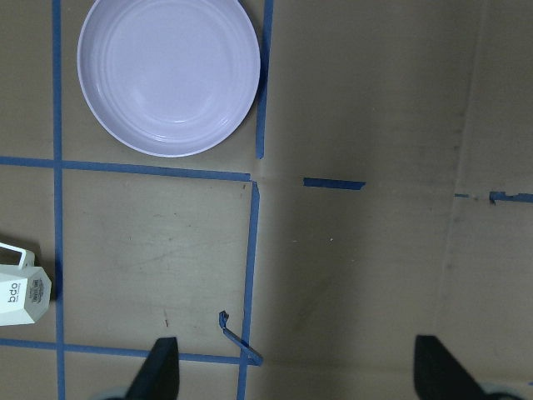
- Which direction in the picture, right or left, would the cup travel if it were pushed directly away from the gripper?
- left
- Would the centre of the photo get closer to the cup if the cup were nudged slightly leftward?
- no
